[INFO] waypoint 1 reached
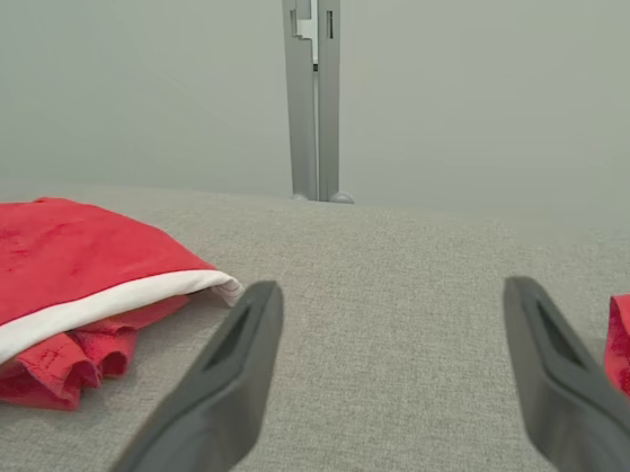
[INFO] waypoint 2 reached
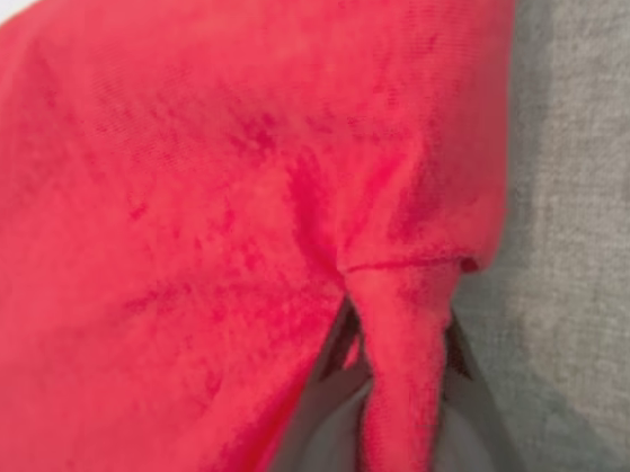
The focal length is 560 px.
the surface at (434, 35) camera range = 7.9 centimeters
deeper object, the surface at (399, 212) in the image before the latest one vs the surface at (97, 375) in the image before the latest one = the surface at (399, 212) in the image before the latest one
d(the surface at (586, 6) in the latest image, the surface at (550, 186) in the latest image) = 3.0 centimeters
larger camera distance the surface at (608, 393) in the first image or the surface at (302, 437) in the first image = the surface at (302, 437) in the first image
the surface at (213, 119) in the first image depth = 84.7 centimeters
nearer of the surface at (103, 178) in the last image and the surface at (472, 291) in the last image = the surface at (472, 291) in the last image
